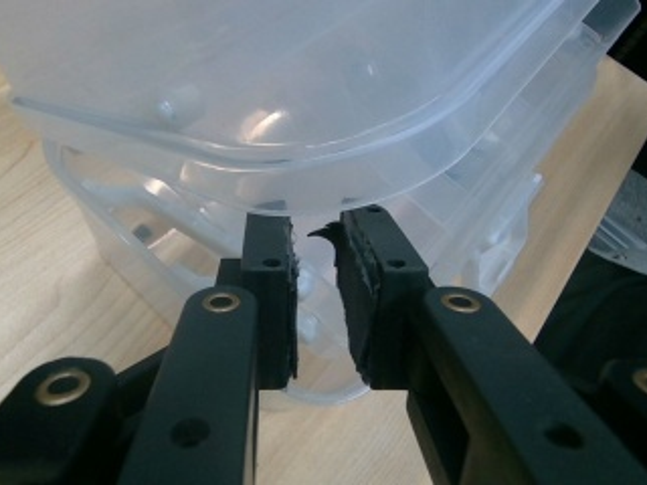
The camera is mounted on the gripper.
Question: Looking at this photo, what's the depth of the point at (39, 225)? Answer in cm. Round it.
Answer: 27 centimetres

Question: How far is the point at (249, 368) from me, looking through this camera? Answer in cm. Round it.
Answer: 6 centimetres

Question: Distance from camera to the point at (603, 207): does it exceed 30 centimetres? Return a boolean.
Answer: true

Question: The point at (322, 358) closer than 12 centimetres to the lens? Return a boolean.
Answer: false

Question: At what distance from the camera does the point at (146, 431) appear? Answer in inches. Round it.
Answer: 2 inches

